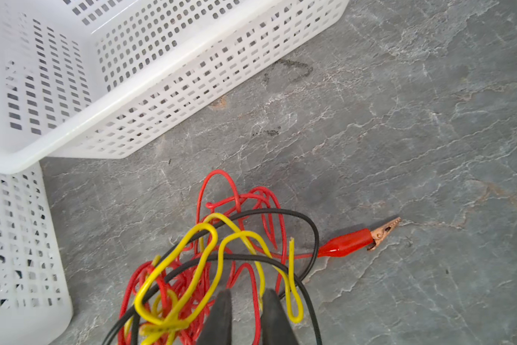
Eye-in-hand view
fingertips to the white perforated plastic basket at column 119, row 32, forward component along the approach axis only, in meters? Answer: 0.308m
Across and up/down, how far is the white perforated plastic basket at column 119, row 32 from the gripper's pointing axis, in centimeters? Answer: left by 16.2cm, then up by 7.6cm
